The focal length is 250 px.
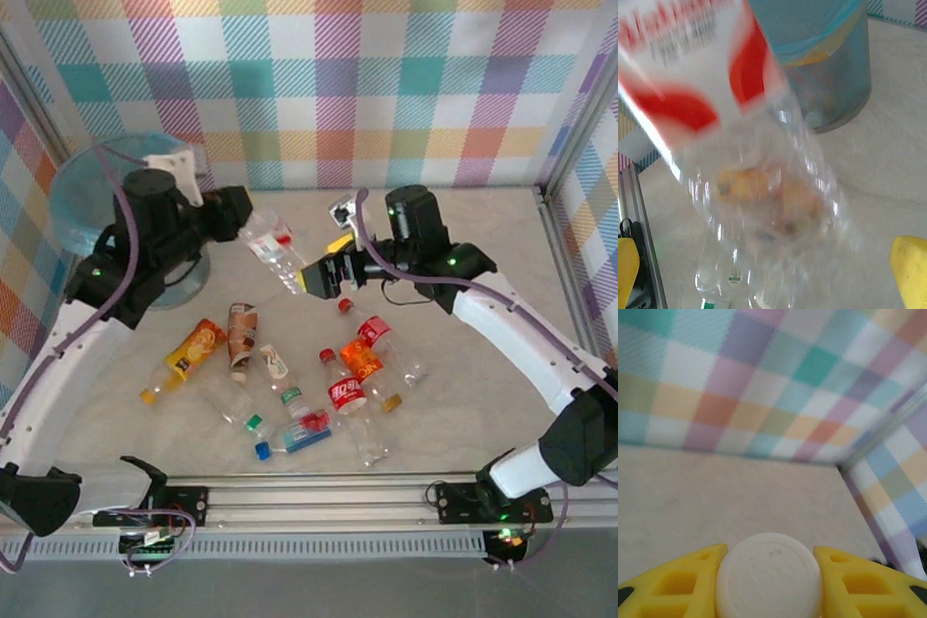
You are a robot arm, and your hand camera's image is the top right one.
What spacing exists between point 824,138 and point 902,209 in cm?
18.1

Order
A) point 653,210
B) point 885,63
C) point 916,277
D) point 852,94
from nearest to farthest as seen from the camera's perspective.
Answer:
point 916,277 → point 852,94 → point 885,63 → point 653,210

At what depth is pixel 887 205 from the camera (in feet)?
1.211

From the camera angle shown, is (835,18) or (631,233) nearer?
(835,18)

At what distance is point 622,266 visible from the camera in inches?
3.22

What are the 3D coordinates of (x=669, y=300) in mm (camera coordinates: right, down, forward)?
(-176, 250, 420)

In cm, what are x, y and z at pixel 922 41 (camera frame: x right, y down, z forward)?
(29.8, -22.4, 51.5)

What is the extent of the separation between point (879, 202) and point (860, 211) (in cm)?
3.0

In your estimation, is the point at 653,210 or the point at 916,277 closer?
the point at 916,277

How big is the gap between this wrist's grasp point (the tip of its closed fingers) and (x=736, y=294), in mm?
341

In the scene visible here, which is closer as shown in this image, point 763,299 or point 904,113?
point 763,299

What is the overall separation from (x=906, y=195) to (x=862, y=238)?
8.7cm

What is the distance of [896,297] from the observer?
30.7 centimetres

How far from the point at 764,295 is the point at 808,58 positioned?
30.4cm

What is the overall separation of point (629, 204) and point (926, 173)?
628 millimetres

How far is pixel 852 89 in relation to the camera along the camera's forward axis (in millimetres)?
432

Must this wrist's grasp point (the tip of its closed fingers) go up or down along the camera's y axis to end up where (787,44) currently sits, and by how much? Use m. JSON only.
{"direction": "up", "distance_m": 0.171}

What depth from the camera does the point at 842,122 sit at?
0.475 meters

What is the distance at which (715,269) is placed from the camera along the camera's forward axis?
362 millimetres

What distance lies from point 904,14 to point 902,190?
42.3 cm

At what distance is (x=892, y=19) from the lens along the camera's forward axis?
59.9 centimetres

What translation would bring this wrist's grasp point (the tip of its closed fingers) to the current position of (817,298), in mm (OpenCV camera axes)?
(64, 157, 245)

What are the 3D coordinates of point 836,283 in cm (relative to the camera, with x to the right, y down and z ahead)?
(8.5, 17.2, 33.9)

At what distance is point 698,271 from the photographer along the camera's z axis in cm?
37.1

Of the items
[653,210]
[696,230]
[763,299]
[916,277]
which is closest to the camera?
[916,277]

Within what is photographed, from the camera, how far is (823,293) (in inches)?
13.31

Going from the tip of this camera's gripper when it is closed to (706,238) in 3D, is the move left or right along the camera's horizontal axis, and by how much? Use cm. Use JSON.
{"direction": "left", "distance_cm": 11.8}
